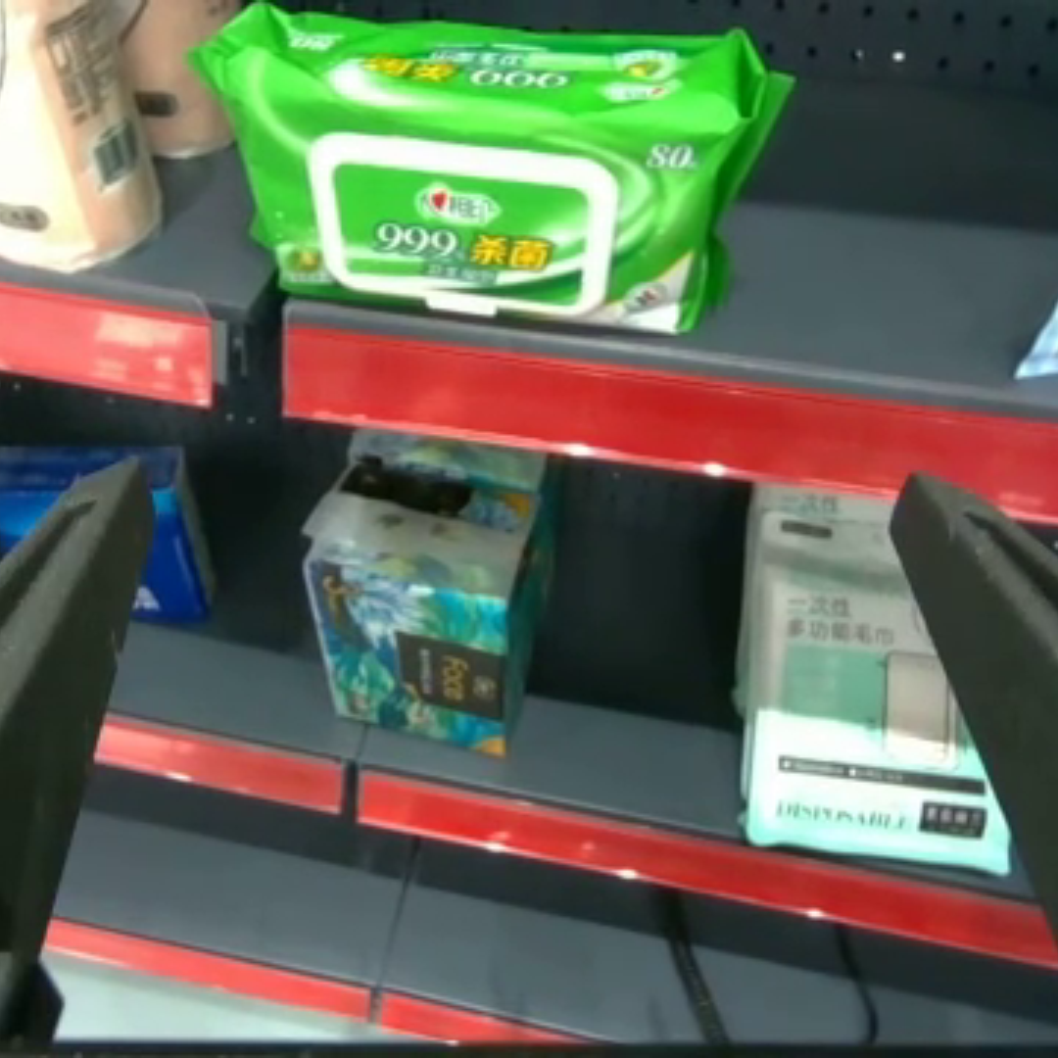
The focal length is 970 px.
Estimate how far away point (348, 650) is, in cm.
64.7
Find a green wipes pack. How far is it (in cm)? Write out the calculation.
Position in the image: (501, 171)
Endpoints: (245, 155), (741, 183)
Size in pixels = √((741 - 245)² + (183 - 155)²) = 497 px
True size ≈ 18.6 cm
Distance from the camera = focal length · true size / size in pixels = 970 · 18.6 / 497 = 36.3 cm
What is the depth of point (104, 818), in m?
1.02
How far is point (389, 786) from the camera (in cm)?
68.7
